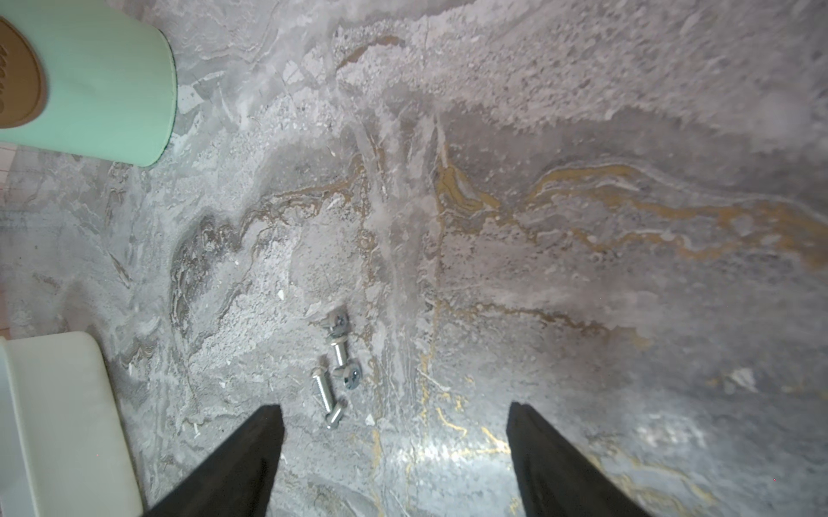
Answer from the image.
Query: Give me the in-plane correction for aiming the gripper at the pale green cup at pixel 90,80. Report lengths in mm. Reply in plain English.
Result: Adjust 199 mm left and 99 mm up.
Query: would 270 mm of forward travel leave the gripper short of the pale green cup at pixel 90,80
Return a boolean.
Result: false
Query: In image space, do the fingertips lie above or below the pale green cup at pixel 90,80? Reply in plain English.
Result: In the photo, the fingertips are below the pale green cup at pixel 90,80.
